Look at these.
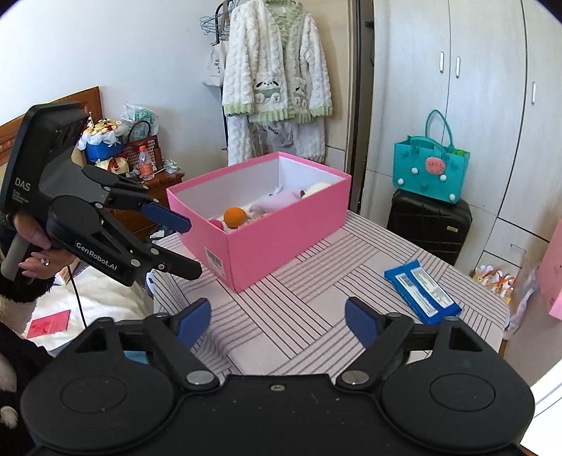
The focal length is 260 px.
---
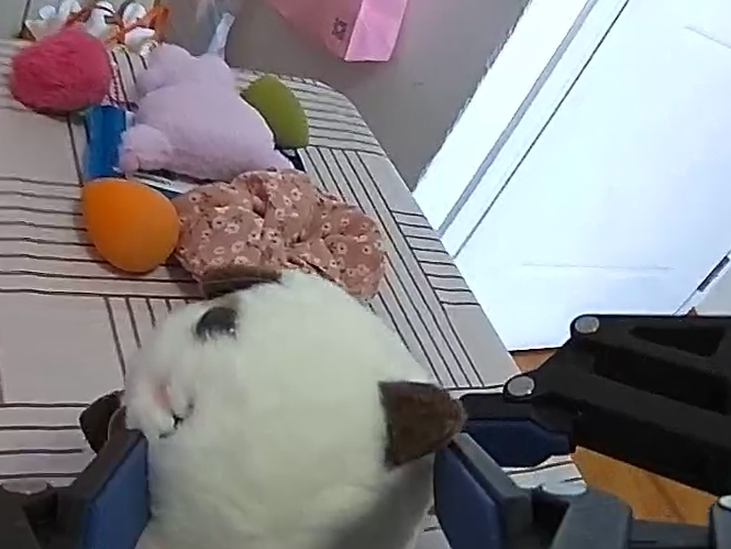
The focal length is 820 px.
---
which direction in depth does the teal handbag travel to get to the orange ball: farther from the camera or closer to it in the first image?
closer
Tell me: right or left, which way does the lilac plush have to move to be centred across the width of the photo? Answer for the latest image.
right
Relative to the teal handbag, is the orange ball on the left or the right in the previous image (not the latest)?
left
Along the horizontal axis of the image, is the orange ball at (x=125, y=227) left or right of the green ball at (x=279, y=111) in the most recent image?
left
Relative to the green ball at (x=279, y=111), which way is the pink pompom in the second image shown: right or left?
left
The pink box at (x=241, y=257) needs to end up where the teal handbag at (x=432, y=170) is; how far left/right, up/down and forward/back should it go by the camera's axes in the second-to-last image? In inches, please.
25.0 in to the right, 11.7 in up, 18.9 in forward
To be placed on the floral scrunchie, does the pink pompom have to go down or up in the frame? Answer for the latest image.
down
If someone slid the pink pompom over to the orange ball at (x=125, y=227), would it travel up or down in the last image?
down
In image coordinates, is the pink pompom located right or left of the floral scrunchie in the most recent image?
left
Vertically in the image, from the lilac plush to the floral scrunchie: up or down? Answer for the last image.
down
